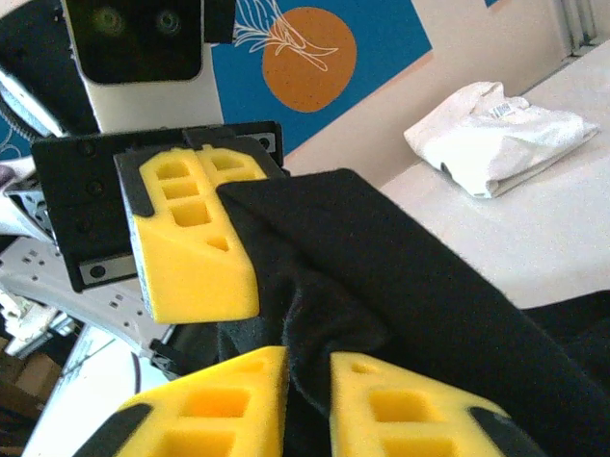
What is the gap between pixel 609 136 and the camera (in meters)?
0.46

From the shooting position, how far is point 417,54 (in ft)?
2.13

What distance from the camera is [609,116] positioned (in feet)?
1.59

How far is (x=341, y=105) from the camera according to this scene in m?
0.67

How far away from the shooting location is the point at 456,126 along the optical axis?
1.932ft

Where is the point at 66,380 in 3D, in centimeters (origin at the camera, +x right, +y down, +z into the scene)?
(-56.6, 36.0, 88.4)

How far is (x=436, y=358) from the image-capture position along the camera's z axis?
8.0 cm

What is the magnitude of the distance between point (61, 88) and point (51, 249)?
30.5 centimetres

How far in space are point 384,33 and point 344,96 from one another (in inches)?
4.68

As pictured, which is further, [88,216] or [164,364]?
[164,364]

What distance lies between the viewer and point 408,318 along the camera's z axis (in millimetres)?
83

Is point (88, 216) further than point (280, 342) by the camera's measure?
Yes

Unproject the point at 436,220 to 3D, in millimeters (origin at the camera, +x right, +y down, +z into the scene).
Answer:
(186, -11, 537)

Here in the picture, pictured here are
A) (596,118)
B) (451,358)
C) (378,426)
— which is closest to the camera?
(378,426)

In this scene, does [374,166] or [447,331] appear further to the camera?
[374,166]

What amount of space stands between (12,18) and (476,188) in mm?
487

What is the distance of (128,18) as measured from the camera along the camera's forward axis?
4.94 inches

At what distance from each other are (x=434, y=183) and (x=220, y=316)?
21.83 inches

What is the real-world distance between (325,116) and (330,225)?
1.998 ft

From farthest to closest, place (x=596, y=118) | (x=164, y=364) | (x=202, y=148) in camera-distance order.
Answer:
(x=596, y=118) > (x=164, y=364) > (x=202, y=148)

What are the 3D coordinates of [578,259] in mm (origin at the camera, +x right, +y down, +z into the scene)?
(274, 31, 376)

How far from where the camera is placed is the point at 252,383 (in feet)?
0.23

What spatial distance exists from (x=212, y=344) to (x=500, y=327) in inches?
16.48
